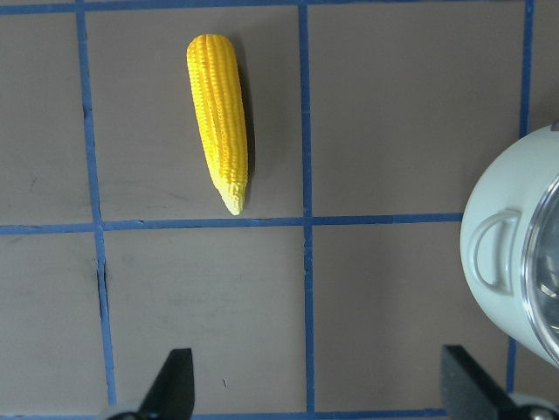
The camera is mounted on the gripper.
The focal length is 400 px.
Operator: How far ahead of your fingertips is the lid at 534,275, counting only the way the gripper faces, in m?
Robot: 0.170 m.
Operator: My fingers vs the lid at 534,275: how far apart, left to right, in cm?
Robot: Best guess: 19.6 cm right.
